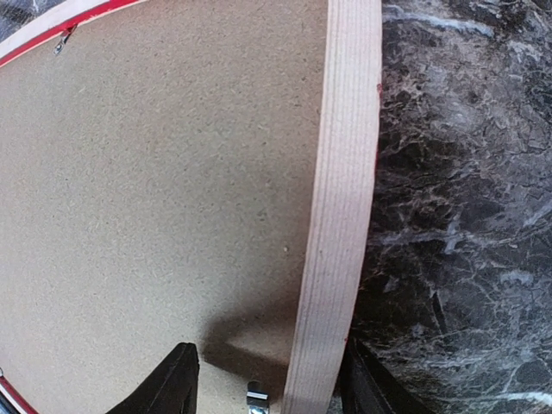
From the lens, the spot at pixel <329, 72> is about 87 mm away.
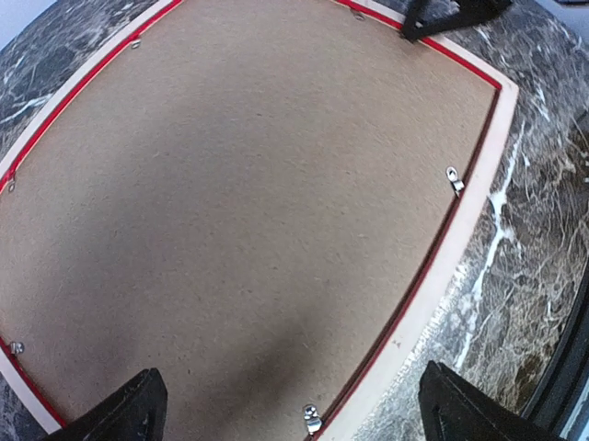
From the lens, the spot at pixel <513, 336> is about 170 mm away.
